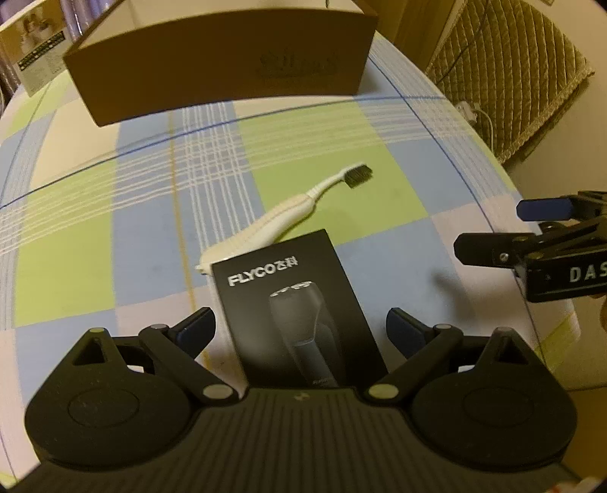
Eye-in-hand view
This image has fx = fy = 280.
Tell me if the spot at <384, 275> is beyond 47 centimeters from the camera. no
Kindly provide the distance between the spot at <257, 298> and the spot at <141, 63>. 26.5 centimeters
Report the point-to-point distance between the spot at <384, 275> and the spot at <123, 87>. 33.5 centimeters
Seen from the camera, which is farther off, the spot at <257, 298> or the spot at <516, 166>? the spot at <516, 166>
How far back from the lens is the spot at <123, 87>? 22.9 centimeters
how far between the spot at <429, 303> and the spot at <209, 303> 17.9 centimeters
